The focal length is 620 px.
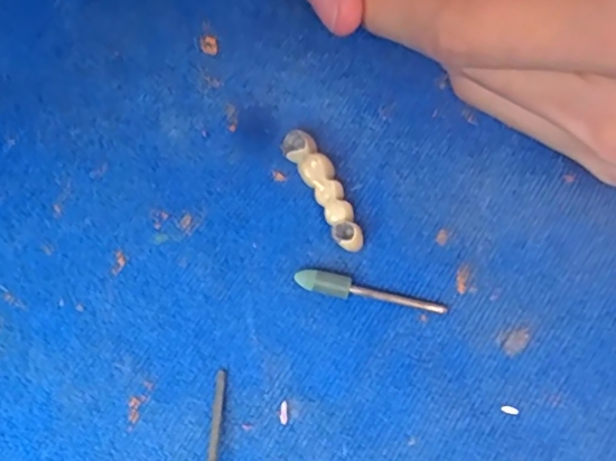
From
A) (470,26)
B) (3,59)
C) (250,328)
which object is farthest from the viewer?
(3,59)

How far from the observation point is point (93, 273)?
0.168m

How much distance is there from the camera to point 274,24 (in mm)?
194

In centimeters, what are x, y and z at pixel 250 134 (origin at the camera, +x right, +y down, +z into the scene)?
(-1.7, -2.8, 18.1)

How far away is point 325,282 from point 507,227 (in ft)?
0.179

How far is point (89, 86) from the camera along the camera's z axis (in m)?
0.184

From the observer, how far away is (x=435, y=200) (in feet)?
0.586

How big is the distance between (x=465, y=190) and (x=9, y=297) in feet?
0.422

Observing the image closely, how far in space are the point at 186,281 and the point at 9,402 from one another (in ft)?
0.175

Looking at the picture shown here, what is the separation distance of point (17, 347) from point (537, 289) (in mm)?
138

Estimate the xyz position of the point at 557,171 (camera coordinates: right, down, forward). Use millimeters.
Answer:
(71, -17, 176)

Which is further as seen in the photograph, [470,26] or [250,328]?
[250,328]

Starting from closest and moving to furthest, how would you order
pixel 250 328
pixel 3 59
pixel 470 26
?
pixel 470 26, pixel 250 328, pixel 3 59

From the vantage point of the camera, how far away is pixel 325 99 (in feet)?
0.609

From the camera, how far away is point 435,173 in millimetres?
181

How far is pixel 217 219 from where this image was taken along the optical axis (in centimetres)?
17.4

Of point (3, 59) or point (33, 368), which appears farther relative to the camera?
point (3, 59)

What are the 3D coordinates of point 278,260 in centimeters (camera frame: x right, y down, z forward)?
(-0.8, 0.8, 17.1)

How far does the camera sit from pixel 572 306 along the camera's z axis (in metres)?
0.166

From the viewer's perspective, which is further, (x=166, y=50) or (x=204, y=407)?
(x=166, y=50)

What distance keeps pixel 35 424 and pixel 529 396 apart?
12.6 centimetres

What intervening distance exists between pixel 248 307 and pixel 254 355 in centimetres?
1.3

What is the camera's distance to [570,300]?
166 mm
